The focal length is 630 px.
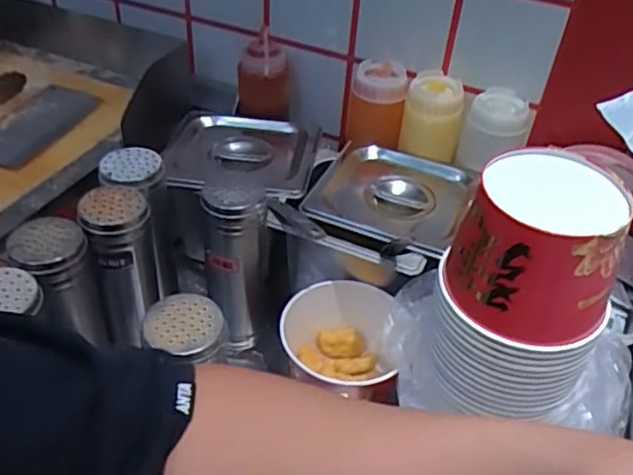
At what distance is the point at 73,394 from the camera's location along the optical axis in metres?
0.267

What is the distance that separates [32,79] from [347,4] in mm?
432

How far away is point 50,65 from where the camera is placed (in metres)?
0.902

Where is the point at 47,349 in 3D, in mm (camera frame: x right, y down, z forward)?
(-120, 50, 279)

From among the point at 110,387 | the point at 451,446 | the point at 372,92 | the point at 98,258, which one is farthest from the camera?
the point at 372,92

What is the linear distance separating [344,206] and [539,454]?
479 mm

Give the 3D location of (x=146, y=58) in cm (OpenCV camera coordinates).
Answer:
(-23.2, -24.5, 85.7)

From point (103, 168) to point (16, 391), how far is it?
0.408 meters

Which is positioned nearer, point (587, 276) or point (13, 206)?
point (587, 276)

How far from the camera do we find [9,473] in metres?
0.218

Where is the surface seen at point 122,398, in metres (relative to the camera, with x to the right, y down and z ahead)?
(-0.087, 0.072, 0.280)

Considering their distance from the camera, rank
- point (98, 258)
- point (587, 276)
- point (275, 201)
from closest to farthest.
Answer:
point (587, 276) < point (98, 258) < point (275, 201)

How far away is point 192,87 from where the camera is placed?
2.836ft

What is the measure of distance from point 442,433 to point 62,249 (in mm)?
382

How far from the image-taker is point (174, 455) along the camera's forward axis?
27.9 centimetres

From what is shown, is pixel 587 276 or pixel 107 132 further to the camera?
pixel 107 132

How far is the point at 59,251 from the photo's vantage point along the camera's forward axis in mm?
517

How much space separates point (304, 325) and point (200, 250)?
0.670 feet

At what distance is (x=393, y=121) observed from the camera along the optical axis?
758 mm

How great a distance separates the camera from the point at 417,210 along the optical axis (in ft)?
2.237

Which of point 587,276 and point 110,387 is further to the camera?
point 587,276

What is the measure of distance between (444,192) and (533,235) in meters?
0.325

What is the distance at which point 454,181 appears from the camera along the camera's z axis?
71.3 cm
